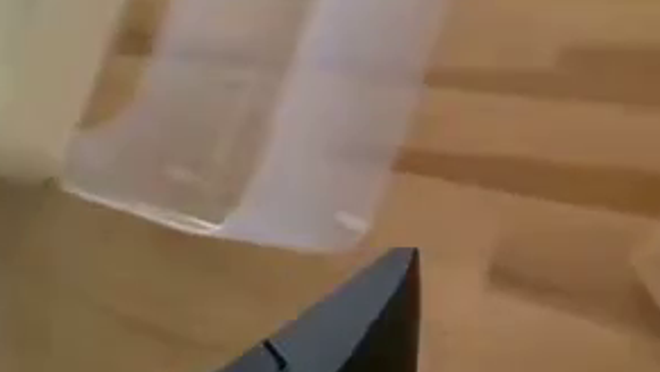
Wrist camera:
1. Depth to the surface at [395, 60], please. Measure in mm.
The camera is 348 mm from the surface at [395, 60].
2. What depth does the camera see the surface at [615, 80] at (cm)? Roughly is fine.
The camera is 30 cm from the surface at [615, 80].
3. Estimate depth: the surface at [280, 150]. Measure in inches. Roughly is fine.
12 in.
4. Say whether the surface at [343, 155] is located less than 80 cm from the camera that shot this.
yes
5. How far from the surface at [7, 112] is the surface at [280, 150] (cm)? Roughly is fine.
Roughly 27 cm.
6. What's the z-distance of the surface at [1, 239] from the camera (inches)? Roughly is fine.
Somewhere near 22 in.
